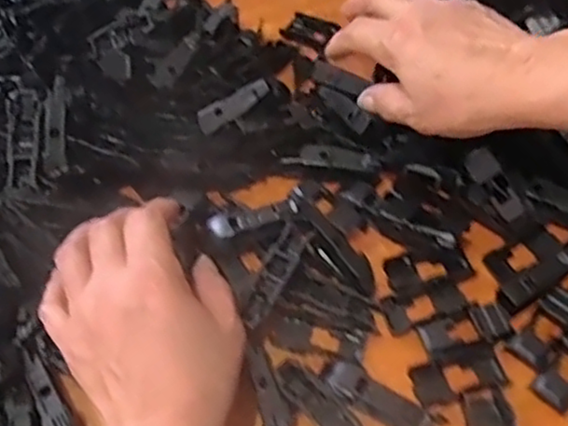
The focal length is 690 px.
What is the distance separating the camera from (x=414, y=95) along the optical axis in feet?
1.309

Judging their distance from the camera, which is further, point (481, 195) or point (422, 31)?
point (481, 195)

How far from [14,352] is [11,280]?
42 mm

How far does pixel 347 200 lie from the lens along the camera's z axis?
0.452m

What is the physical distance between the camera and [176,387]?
329mm

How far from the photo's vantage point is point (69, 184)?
0.462 meters

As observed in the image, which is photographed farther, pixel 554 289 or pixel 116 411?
pixel 554 289

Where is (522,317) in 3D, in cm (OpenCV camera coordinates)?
(14.3, 6.2, 41.4)

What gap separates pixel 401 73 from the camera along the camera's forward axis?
0.398 m

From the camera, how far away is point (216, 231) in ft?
1.417

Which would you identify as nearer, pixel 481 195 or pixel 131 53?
pixel 481 195

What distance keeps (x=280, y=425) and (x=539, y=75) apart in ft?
0.739

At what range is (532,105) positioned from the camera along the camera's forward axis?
35.3 centimetres

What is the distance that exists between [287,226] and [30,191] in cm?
16.1

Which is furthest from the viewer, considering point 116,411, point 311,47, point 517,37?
point 311,47

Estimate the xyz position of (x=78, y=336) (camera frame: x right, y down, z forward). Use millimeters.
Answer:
(-105, 63, 358)

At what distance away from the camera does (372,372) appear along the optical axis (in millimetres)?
396

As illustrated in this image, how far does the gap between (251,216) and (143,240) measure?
8.8 cm

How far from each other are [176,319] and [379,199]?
0.172 m

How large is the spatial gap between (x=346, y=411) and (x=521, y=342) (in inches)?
4.18

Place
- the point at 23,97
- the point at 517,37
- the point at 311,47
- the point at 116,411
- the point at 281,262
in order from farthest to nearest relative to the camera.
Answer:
the point at 311,47, the point at 23,97, the point at 281,262, the point at 517,37, the point at 116,411

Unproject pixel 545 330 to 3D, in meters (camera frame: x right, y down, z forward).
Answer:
(0.153, 0.069, 0.406)

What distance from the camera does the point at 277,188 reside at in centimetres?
46.9
